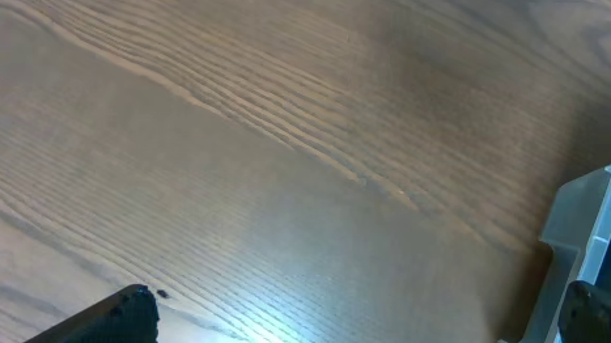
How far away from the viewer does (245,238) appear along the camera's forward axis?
1.438ft

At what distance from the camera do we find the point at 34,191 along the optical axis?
0.471 meters

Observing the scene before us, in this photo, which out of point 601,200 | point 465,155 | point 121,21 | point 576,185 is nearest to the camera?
point 601,200

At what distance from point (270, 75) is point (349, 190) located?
0.492 feet

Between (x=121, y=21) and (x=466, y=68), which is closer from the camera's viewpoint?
(x=466, y=68)

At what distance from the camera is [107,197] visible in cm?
46.1

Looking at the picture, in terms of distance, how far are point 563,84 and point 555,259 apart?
0.183m

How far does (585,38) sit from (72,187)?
56.7 centimetres

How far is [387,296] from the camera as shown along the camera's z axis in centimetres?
41.4

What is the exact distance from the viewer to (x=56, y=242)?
0.460 metres

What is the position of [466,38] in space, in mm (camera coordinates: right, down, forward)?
(174, -143, 438)

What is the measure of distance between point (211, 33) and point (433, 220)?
1.020ft

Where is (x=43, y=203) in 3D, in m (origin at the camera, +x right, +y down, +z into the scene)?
(-0.269, 0.033, 0.468)

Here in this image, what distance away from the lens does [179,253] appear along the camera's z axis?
1.457 ft

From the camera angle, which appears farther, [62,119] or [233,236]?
[62,119]

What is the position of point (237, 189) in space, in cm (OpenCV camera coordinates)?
(-6.8, 1.8, 44.6)

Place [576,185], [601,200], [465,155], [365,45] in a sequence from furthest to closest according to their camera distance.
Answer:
[365,45] → [465,155] → [576,185] → [601,200]

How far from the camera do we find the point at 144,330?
3.87 inches

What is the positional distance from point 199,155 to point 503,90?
326 mm

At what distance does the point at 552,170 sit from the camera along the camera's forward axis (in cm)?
41.0

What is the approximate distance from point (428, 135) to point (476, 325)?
192 millimetres

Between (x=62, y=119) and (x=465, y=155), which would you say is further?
(x=62, y=119)

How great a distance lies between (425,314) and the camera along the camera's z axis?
40.7 cm
